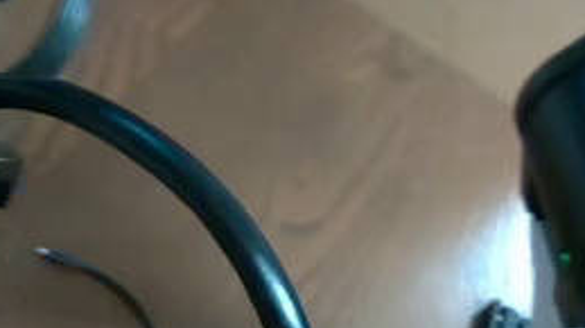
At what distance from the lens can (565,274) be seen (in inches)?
9.64

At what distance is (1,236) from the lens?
523 millimetres

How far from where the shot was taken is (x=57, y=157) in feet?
1.939

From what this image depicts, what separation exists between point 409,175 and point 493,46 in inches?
10.15

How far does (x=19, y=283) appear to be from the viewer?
0.506 meters

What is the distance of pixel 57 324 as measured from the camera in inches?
19.66

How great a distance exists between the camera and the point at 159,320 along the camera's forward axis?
0.535 meters

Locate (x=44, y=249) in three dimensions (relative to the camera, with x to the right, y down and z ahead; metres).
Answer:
(-0.178, 0.062, 0.532)

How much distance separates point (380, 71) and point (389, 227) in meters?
0.239

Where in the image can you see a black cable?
(186, 186)

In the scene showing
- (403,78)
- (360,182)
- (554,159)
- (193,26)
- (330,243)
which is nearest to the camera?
(554,159)

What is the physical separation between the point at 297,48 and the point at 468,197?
0.251 meters

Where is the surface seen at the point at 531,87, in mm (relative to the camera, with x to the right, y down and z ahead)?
(87, -28, 266)

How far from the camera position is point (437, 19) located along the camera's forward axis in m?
0.931

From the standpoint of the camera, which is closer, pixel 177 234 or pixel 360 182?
pixel 177 234

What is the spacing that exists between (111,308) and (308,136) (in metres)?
0.290

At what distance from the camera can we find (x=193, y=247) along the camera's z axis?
58.9 centimetres

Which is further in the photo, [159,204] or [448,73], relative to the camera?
[448,73]
